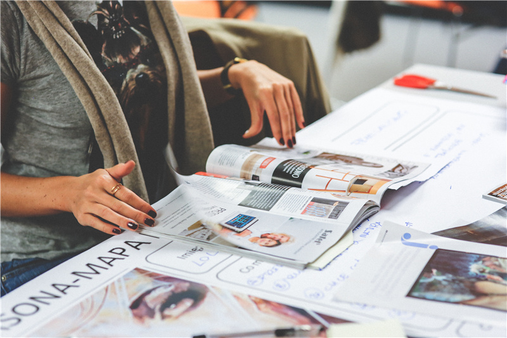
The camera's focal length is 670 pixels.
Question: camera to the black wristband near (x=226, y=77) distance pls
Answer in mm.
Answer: It's about 1151 mm away.

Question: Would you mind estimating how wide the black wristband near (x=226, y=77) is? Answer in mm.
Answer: roughly 58 mm

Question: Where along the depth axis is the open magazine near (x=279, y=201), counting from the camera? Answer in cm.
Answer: It's about 82.0 cm away.

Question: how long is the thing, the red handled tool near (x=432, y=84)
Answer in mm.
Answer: 186 mm.

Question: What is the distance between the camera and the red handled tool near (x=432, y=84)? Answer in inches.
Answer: Approximately 47.9 in.

